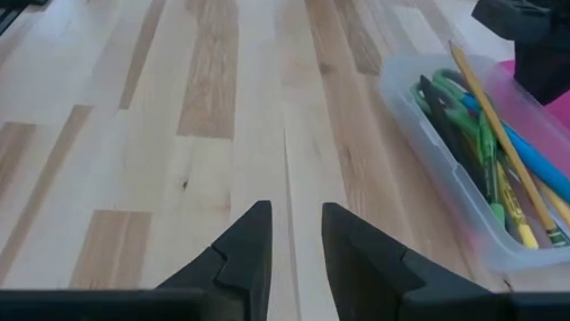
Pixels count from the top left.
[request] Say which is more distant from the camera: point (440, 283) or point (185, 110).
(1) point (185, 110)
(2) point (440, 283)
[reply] (1) point (185, 110)
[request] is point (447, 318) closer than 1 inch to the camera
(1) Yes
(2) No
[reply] (2) No
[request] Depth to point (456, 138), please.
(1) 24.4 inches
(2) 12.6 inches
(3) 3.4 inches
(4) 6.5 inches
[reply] (2) 12.6 inches
